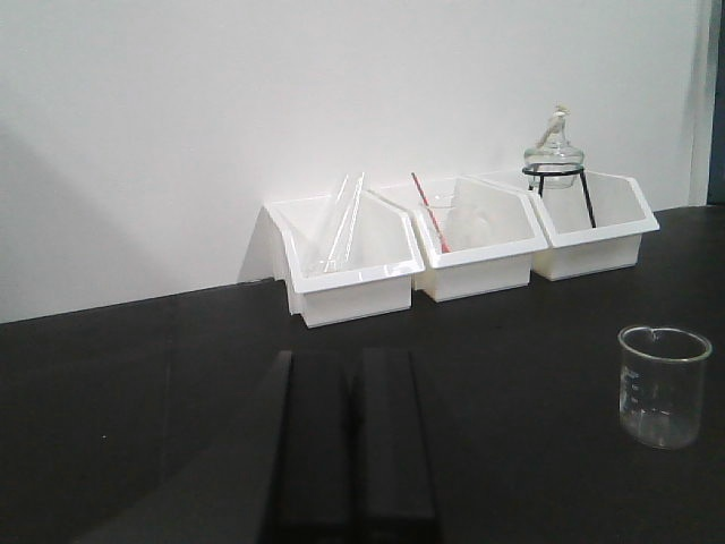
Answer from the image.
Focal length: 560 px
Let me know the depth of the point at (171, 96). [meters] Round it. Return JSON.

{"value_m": 0.73}

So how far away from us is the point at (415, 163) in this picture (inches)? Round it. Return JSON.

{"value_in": 33}

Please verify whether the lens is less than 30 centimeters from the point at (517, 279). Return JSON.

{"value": false}

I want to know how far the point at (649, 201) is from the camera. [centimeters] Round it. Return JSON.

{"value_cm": 99}

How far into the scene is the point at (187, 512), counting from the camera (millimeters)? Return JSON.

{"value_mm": 67}

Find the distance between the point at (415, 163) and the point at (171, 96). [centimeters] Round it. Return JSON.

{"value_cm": 36}

